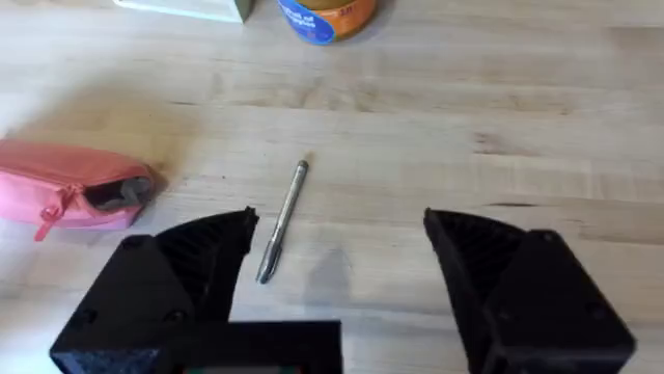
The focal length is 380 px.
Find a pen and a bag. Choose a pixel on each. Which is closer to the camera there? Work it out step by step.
Pen: pixel (282, 220), depth: about 41.2 cm
Bag: pixel (62, 192), depth: about 35.3 cm
Depths: 35.3 < 41.2
Closer to the camera: bag
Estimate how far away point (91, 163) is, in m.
0.384
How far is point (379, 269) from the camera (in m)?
0.400
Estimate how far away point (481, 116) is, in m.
0.446
